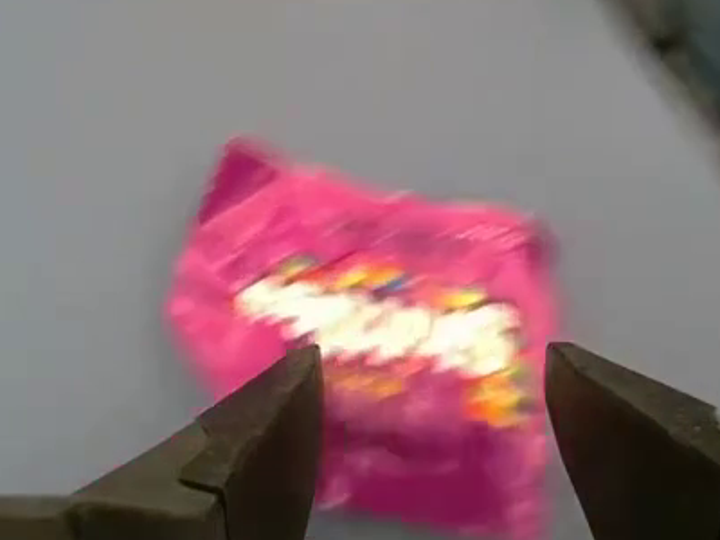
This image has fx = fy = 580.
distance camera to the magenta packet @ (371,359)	0.117 metres
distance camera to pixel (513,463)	0.115 metres
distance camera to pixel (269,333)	0.117 metres
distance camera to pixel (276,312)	0.119 metres
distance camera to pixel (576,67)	0.179 metres
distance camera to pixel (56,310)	0.123 metres
